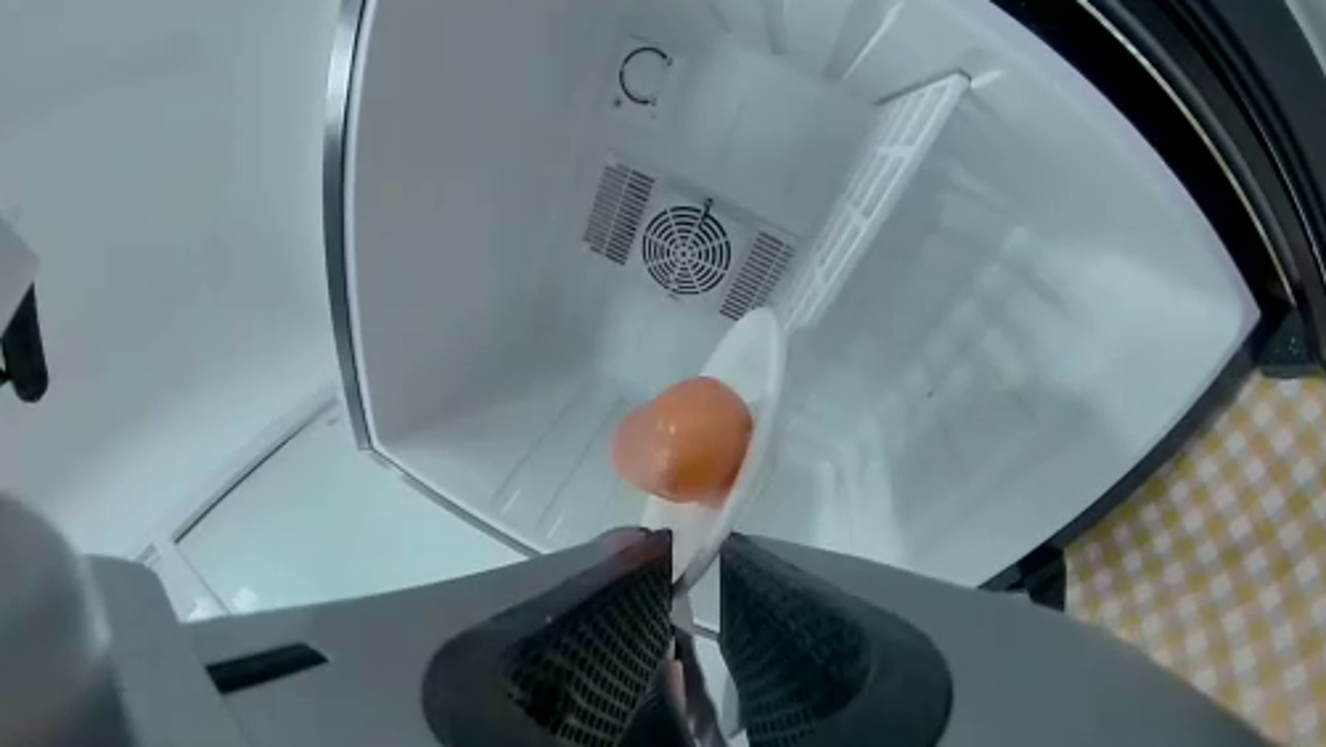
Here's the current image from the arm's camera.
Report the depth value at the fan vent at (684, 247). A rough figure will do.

Around 0.34m

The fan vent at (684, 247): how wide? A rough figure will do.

Around 0.08m

